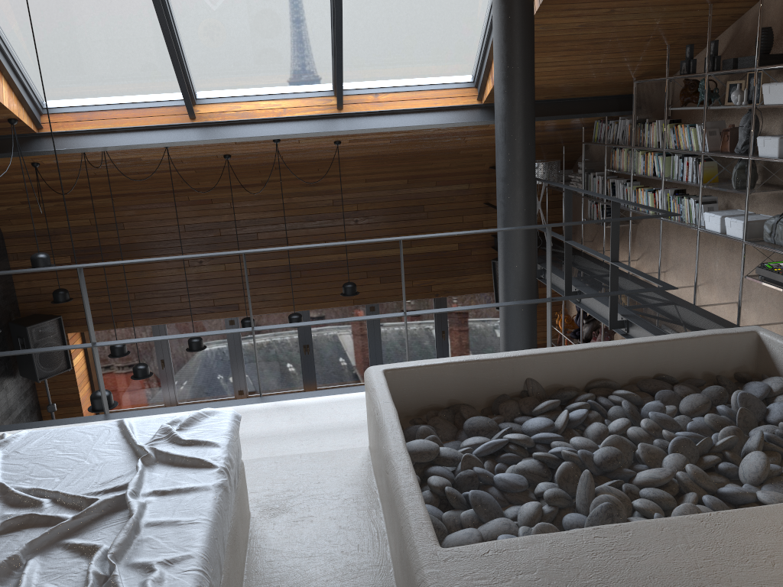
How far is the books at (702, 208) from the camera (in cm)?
546.9
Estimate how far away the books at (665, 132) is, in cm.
579.0
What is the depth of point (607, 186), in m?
7.159
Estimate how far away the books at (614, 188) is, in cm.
691.1
